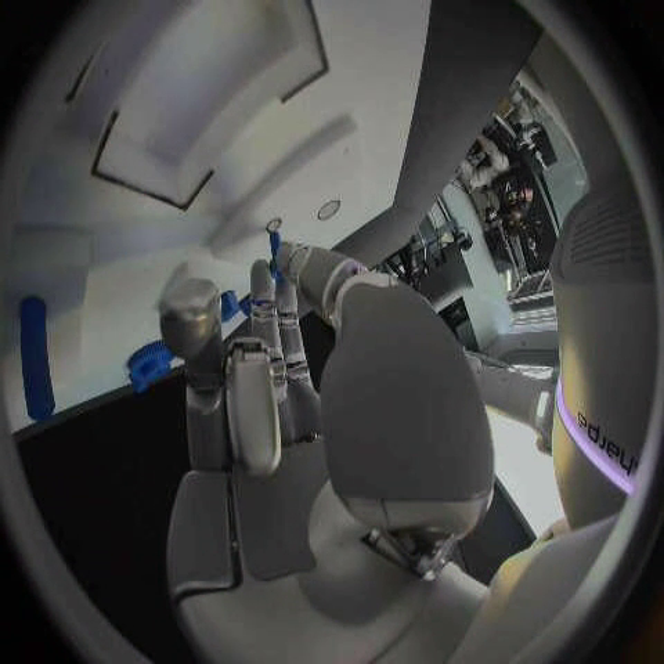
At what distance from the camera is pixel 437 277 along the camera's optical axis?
1.288m

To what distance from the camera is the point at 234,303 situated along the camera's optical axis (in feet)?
0.538

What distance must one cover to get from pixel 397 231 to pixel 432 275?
114.4 cm

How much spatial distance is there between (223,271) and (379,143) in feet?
0.473

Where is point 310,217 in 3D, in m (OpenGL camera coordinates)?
(-0.014, 0.074, -0.143)

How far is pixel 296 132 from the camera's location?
0.071 metres

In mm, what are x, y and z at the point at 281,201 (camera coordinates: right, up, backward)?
(-29, 66, -106)

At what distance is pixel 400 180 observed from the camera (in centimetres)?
17.6

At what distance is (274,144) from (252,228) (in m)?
0.052

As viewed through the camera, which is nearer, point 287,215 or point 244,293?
point 287,215

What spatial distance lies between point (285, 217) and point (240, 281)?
7.2 centimetres

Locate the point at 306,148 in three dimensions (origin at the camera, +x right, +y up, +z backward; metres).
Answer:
(-0.011, 0.079, -0.083)

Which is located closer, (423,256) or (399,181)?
(399,181)

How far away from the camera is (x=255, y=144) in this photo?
0.212 ft

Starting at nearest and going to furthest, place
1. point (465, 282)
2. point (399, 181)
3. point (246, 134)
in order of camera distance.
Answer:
point (246, 134), point (399, 181), point (465, 282)

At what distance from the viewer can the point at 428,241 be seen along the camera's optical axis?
1.262 meters

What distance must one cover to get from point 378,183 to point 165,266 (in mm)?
185

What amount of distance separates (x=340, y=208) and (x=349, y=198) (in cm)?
1.1

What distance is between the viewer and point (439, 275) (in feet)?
4.205

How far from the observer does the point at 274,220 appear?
0.390 feet

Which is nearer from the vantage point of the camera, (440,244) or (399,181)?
(399,181)

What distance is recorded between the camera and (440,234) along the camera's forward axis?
122.6 cm

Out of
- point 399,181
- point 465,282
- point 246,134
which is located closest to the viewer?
point 246,134
